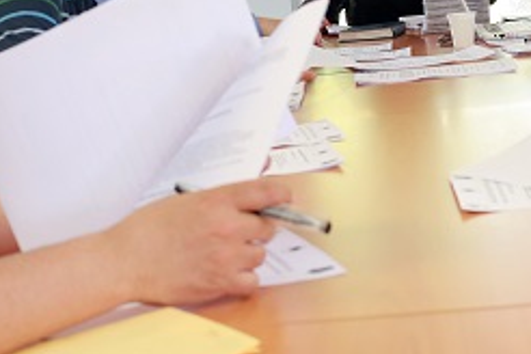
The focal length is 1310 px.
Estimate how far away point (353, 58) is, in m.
3.86
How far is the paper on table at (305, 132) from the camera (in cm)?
241.2
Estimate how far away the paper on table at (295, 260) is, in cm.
143.5
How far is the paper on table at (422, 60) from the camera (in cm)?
352.5
